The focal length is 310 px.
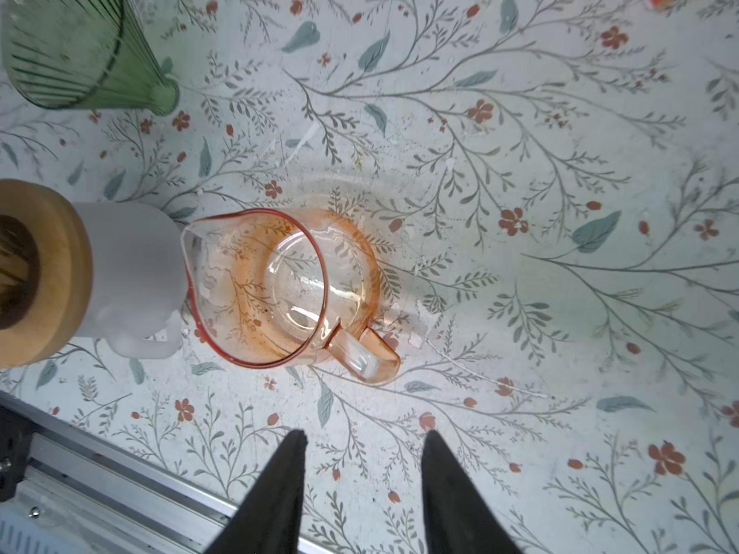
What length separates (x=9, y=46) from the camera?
0.650 ft

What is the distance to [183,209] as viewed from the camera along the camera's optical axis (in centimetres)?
26.0

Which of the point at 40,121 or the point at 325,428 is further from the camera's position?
the point at 40,121

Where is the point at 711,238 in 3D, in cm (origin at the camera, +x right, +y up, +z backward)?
(20.7, 2.2, -19.2)

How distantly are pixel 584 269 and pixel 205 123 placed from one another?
1.004ft

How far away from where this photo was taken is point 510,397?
212mm

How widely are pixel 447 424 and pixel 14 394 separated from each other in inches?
15.70

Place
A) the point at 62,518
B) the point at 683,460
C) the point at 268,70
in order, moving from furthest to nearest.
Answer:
the point at 62,518 → the point at 268,70 → the point at 683,460

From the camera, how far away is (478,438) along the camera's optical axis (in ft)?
0.71

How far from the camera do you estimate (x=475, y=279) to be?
217 mm

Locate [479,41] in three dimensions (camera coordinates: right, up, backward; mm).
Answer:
(78, 156, -218)

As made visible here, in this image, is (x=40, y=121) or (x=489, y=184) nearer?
(x=489, y=184)

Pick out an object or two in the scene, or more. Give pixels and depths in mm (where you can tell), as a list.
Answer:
- orange glass pitcher (281, 287)
- frosted white mug (128, 273): 198 mm

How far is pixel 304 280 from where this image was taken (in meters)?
0.24

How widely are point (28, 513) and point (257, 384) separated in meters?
0.26

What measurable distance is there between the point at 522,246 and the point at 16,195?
0.998 ft

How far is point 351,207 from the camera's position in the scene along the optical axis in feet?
0.77

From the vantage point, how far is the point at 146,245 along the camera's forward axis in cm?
21.4
